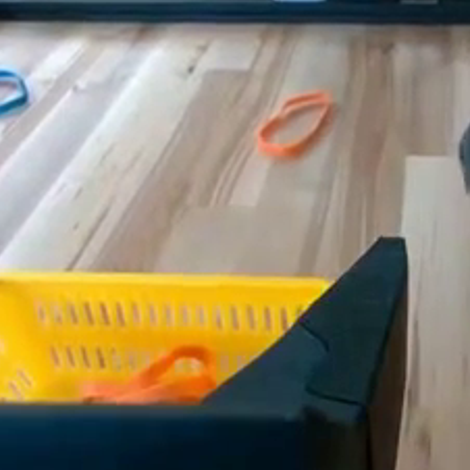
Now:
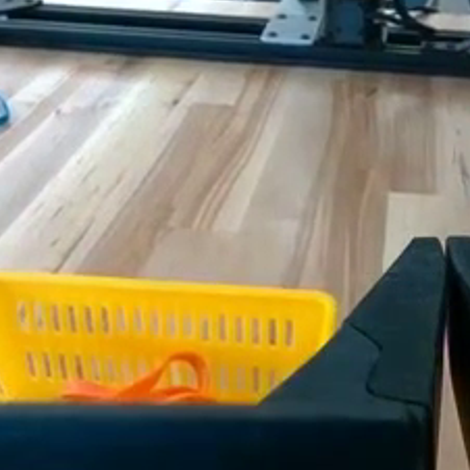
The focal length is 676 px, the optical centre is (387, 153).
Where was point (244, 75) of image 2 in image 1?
[258, 37]
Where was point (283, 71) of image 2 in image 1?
[298, 29]
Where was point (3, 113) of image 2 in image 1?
[21, 93]
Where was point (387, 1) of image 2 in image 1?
out of view
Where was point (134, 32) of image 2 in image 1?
out of view
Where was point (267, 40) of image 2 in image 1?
out of view
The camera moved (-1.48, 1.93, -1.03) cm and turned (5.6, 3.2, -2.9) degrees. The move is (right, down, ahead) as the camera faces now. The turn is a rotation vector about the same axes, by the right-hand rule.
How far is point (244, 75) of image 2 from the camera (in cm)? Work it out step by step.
Match in image 1: (258, 37)
Lens distortion: small
Without the rotation = (258, 37) rotated by (-5.6, -3.2, 2.9) degrees = (225, 96)
Disparity in y = 96 − 75 = 21 px
Pixels from centre = 96 − 153 = -57 px
Depth = (focal length × move down − pixels from centre × move ahead) ÷ disparity = (676 × 1.93 − (-57) × (-1.03)) ÷ 21 = (1304.68 − 58.71) ÷ 21 = 1245.97 ÷ 21 = 59.3 cm
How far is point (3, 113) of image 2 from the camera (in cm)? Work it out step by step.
Match in image 1: (21, 93)
Lens distortion: small
Without the rotation = (21, 93) rotated by (-5.6, -3.2, 2.9) degrees = (-25, 138)
Disparity in x = -25 − 3 = -28 px
Pixels from centre = -25 − 387 = -412 px
Depth = (focal length × move right − pixels from centre × move ahead) ÷ disparity = (676 × (-1.48) − (-412) × (-1.03)) ÷ (-28) = (-1000.48 − 424.36) ÷ (-28) = -1424.84 ÷ (-28) = 50.9 cm
